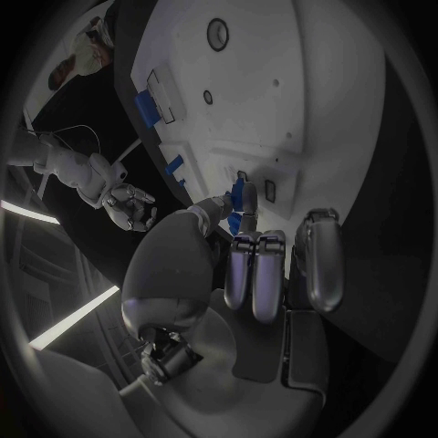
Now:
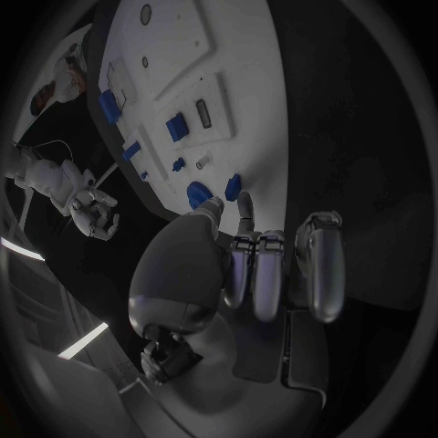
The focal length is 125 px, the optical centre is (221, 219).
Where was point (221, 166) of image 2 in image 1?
[269, 222]
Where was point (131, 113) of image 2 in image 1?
[175, 125]
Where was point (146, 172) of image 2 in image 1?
[184, 180]
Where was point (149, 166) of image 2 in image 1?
[189, 177]
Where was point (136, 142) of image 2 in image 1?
[179, 156]
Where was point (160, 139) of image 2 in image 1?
[208, 166]
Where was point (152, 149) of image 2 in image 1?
[197, 168]
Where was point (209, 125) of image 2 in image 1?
[272, 202]
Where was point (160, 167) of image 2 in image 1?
[201, 183]
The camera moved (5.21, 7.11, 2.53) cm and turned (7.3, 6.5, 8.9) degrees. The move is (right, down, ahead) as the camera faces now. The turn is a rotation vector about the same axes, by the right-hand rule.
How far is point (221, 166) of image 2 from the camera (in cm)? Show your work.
Match in image 1: (269, 222)
Lens distortion: too large to triangulate
Depth by eye: about 15.5 cm
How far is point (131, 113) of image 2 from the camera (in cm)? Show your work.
Match in image 1: (175, 125)
Lens distortion: too large to triangulate
Depth by eye: about 17.2 cm
